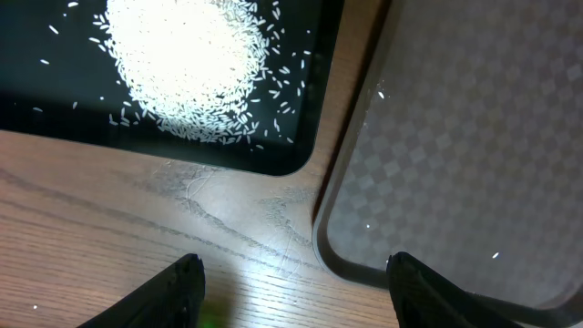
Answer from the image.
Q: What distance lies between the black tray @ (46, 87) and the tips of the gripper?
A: 24.1 cm
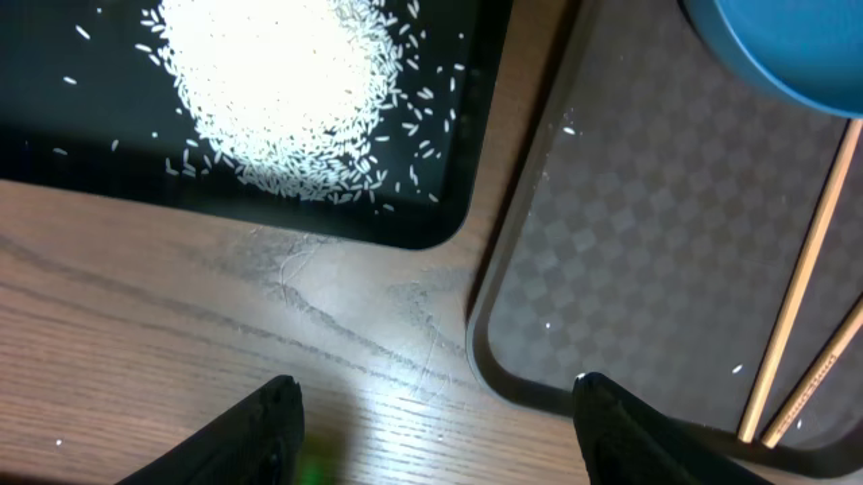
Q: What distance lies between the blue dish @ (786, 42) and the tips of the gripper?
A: 28.0 cm
